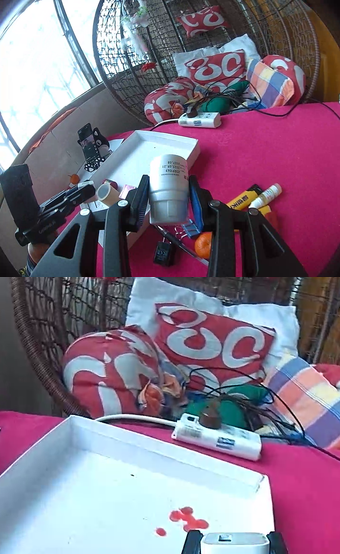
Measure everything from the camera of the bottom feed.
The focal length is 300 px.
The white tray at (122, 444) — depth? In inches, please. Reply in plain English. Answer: The camera is 13.9 in from the white tray at (122, 444).
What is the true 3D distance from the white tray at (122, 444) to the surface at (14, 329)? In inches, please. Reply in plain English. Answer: About 24.5 in apart.
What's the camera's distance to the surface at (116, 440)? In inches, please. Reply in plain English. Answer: Depth: 13.9 in.
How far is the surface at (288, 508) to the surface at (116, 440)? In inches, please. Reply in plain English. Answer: The distance is about 9.1 in.
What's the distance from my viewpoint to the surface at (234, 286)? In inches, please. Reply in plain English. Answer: About 39.7 in.
